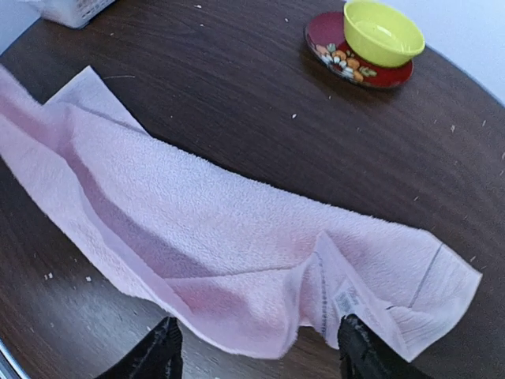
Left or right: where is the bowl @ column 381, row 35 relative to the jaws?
right

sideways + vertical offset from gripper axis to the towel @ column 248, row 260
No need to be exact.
1 cm to the left, 6 cm down

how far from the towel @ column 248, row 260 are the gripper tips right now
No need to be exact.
13 cm

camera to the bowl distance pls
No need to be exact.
31 cm

